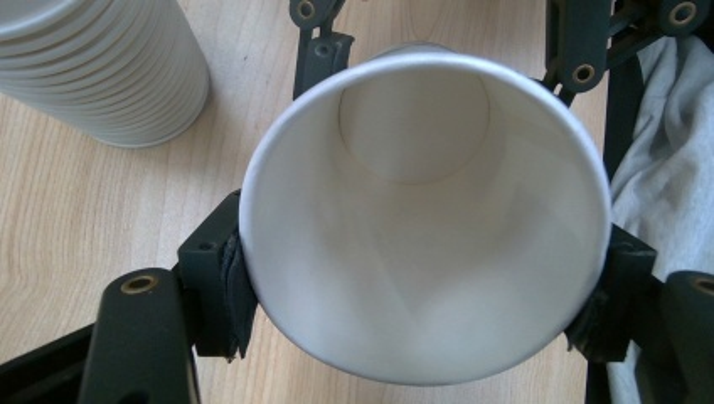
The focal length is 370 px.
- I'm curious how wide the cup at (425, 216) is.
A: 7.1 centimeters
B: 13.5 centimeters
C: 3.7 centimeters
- A
